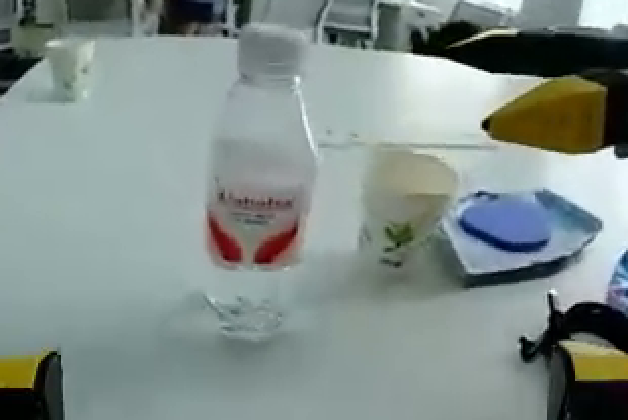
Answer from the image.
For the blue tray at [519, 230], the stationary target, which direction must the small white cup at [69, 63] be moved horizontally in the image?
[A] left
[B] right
B
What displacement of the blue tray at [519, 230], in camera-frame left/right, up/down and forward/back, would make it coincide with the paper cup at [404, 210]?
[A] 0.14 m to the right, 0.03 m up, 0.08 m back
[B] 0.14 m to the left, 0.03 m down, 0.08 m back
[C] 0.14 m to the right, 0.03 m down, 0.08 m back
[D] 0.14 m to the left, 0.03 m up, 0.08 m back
D
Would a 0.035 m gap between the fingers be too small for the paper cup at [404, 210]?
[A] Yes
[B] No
A
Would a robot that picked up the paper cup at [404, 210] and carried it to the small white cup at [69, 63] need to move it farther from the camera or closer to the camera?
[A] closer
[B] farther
B
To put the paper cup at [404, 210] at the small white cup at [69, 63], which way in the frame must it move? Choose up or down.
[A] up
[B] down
A
